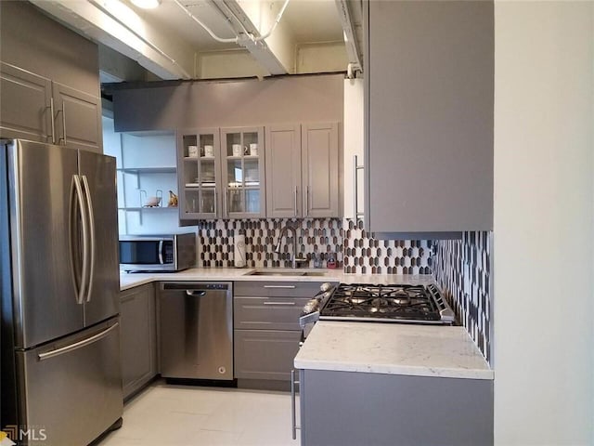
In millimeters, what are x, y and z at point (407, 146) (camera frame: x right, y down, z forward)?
(369, -255, 1332)

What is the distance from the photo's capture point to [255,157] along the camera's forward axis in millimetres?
3375

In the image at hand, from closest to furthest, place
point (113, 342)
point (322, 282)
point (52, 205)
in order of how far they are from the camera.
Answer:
point (52, 205)
point (113, 342)
point (322, 282)

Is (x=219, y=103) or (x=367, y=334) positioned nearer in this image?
(x=367, y=334)

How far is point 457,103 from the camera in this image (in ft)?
4.21

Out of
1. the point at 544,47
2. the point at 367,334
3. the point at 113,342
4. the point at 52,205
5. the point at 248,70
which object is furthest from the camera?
the point at 248,70

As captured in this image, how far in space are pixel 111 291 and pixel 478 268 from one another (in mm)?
2062

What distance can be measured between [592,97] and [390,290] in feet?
4.86

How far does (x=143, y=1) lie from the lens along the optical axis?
2.41 metres

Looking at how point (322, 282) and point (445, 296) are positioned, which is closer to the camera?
point (445, 296)

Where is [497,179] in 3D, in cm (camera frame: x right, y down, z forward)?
(62, -13, 124)

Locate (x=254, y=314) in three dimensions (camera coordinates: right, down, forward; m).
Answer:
(-0.33, 0.71, 3.13)

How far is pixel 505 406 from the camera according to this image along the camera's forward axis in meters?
1.25

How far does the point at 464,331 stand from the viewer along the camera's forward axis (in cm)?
166

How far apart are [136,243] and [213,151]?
1.00 meters

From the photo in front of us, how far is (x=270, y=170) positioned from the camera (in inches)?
131

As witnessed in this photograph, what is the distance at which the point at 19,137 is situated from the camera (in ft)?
6.89

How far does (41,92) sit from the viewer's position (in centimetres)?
224

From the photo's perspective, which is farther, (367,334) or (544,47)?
(367,334)

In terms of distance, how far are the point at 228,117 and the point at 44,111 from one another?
144 centimetres

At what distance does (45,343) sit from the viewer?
1.99m

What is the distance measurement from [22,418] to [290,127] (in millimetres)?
2518

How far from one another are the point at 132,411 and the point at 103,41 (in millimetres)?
2500
